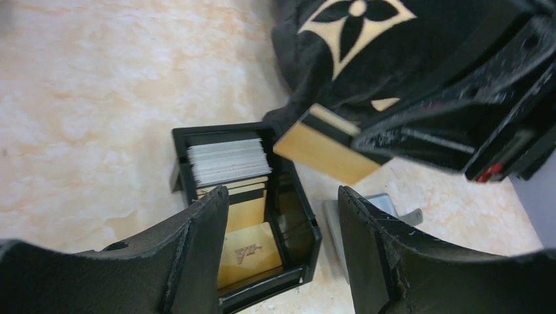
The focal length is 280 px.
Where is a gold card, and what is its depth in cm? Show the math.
Pixel: (250, 258)
Edges: (235, 231), (250, 276)
Apparent size = √((250 - 235)² + (276 - 231)²) = 47 px
Actual size ≈ 5.3 cm
Distance = focal length × actual size / apparent size = 280 × 5.3 / 47 = 31.6 cm
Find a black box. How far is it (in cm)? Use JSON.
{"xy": [288, 212], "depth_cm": 32.4}
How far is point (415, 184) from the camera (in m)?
0.504
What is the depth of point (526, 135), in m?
0.159
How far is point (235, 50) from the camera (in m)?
0.463
